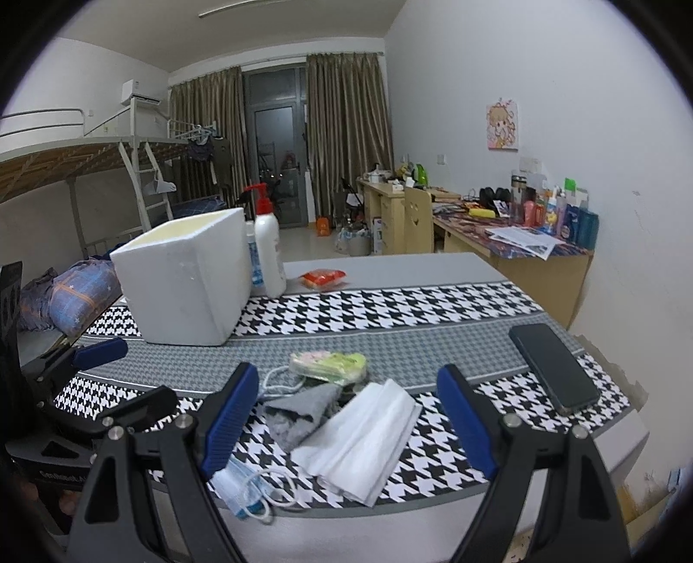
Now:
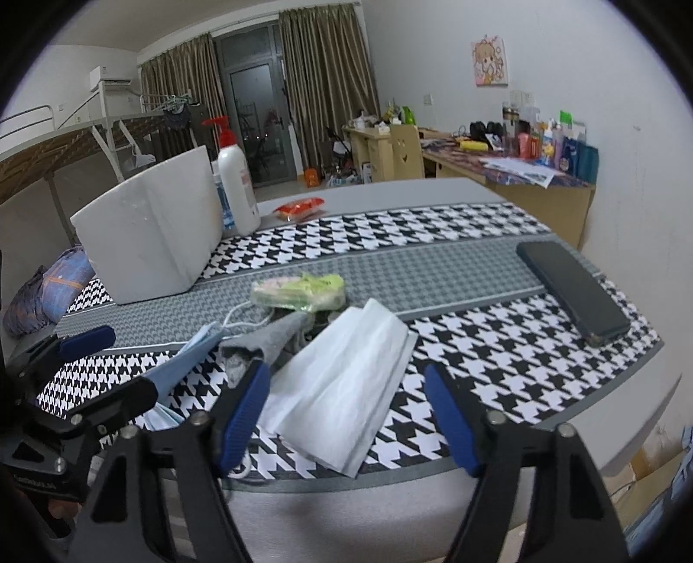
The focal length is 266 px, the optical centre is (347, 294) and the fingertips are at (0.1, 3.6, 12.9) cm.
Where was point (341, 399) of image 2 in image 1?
[366, 452]
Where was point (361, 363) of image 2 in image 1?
[381, 428]
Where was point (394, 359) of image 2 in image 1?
[403, 424]
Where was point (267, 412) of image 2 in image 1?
[309, 459]
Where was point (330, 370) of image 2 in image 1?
[359, 432]
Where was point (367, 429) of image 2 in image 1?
[382, 474]
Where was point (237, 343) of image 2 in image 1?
[287, 407]
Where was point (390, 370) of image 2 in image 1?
[400, 432]
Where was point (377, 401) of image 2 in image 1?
[390, 454]
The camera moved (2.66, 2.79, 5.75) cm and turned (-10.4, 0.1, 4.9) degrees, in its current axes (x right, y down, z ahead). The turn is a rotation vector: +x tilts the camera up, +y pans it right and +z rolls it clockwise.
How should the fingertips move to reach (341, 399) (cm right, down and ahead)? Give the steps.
Same point in image 1: (366, 452)
Lens distortion: too large to triangulate
Depth ≈ 13.9 cm
Right of the camera ≈ -0.3 cm
Down from the camera ≈ 5.8 cm
Offset = (right, down, depth) - fingertips = (-0.3, 5.8, 13.9) - (0.1, 3.6, 12.9) = (-0.4, 2.2, 1.0) cm
Between the fingers? no
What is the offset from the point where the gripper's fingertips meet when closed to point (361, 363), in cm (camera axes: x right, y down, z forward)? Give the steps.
Same point in image 1: (381, 428)
Lens distortion: too large to triangulate
Depth ≈ 15.7 cm
Right of the camera = (x - centre x) × depth / focal length = (361 - 347) × 15.7 / 266 = 0.8 cm
Down from the camera = (y - centre y) × depth / focal length = (363 - 294) × 15.7 / 266 = 4.1 cm
Offset = (right, down, depth) - fingertips = (0.8, 4.1, 15.7) - (0.1, 3.6, 12.9) = (0.7, 0.5, 2.8) cm
Between the fingers? no
